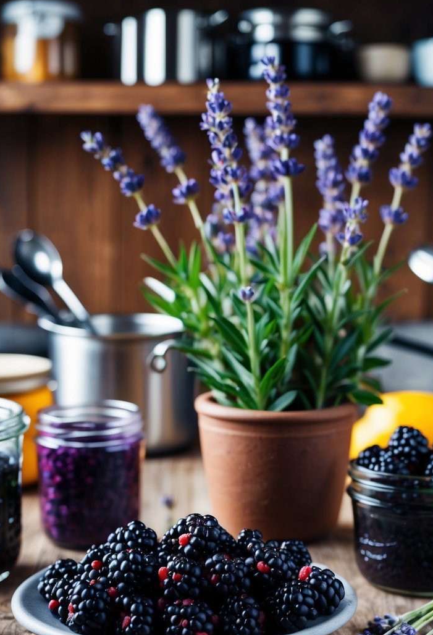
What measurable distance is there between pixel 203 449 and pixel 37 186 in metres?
1.11

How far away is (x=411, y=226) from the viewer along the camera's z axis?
194 cm

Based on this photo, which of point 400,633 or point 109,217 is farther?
point 109,217

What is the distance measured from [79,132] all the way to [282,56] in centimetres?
52

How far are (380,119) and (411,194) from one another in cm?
105

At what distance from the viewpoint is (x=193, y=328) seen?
1.01 metres

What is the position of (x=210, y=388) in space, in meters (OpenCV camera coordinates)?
(-0.01, 0.08, 1.00)

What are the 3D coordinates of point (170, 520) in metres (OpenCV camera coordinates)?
(-0.06, 0.25, 1.06)

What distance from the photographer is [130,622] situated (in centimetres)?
63

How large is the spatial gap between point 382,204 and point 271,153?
2.81 feet

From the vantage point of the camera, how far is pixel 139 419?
1025 mm

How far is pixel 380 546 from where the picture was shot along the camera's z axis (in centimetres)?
85

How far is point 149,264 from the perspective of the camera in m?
1.97

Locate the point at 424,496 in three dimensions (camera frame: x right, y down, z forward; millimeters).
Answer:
(195, 169, 811)

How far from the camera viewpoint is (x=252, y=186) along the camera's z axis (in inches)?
35.8

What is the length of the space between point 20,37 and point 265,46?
1.54 feet

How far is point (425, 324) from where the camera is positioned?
1.97 metres

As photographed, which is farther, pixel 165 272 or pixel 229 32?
pixel 229 32

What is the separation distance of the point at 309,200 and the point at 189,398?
2.31 feet

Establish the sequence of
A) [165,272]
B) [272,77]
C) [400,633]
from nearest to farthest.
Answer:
[400,633]
[272,77]
[165,272]

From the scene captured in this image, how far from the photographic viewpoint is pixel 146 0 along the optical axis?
1.88 m

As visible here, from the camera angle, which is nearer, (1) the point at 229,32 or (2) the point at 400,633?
(2) the point at 400,633

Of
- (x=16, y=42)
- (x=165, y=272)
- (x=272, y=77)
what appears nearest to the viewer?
(x=272, y=77)
